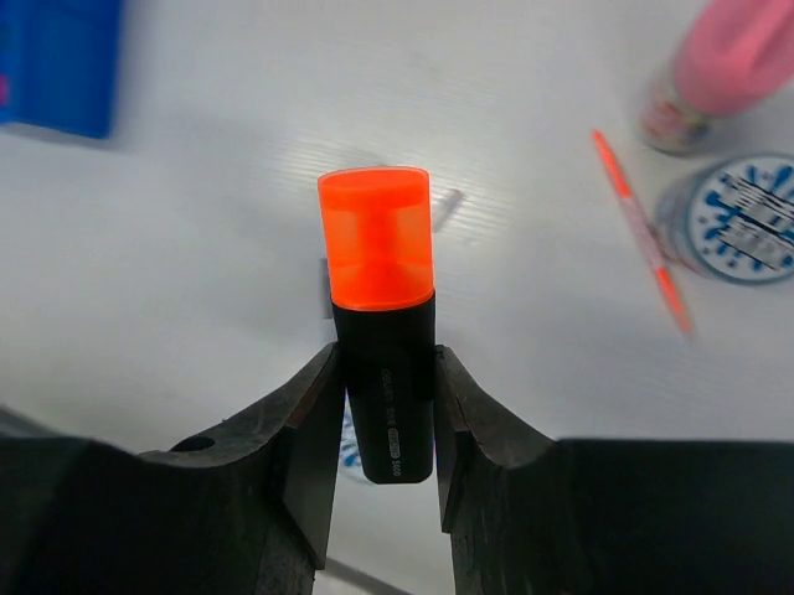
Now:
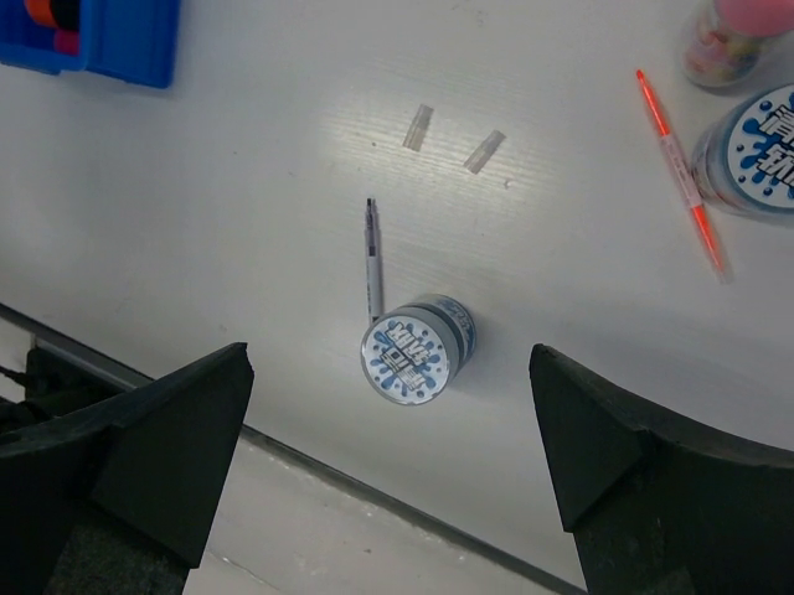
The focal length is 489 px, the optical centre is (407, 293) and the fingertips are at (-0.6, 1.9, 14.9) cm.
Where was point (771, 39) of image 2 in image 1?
[724, 116]
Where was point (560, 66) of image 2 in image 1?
[518, 124]
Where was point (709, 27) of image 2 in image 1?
[664, 98]
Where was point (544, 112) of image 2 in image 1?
[502, 170]
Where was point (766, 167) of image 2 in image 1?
[728, 239]
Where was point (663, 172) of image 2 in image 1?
[624, 233]
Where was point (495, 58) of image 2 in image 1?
[452, 116]
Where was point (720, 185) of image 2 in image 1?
[683, 253]
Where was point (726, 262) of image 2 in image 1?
[691, 323]
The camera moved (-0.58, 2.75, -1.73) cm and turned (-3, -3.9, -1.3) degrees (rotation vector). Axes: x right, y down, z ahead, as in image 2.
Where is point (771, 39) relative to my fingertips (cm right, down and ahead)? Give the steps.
In image 1: (724, 116)
Lens distortion: small
With the camera's turn undone = (724, 116) rotated by (3, 3.9, 1.3) degrees = (786, 85)
Parallax in y = 85 - 39 = 46 px
Pixels from centre = 85 - 293 = -208 px
Depth = (focal length * move down - pixels from centre * move ahead) / parallax = (489 * 2.75 - (-208) * (-1.73)) / 46 = (1344.75 - 359.84) / 46 = 984.91 / 46 = 21.4 cm
Right of the camera ≈ 16.1 cm
Down from the camera ≈ -11.4 cm
Offset = (right, down, depth) - fingertips = (16.1, -11.4, 21.4) - (-0.6, 1.9, 14.9) = (16.7, -13.3, 6.5) cm
If I closed now, would that point be between the fingertips? no
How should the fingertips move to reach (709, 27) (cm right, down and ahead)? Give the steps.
In image 1: (664, 98)
Lens distortion: small
With the camera's turn undone = (664, 98) rotated by (3, 3.9, 1.3) degrees = (720, 66)
Parallax in y = 66 - 27 = 39 px
Pixels from centre = 66 - 293 = -227 px
Depth = (focal length * move down - pixels from centre * move ahead) / parallax = (489 * 2.75 - (-227) * (-1.73)) / 39 = (1344.75 - 392.71) / 39 = 952.04 / 39 = 24.4 cm
Right of the camera ≈ 15.3 cm
Down from the camera ≈ -13.5 cm
Offset = (right, down, depth) - fingertips = (15.3, -13.5, 24.4) - (-0.6, 1.9, 14.9) = (15.9, -15.4, 9.5) cm
If I closed now, would that point be between the fingertips? no
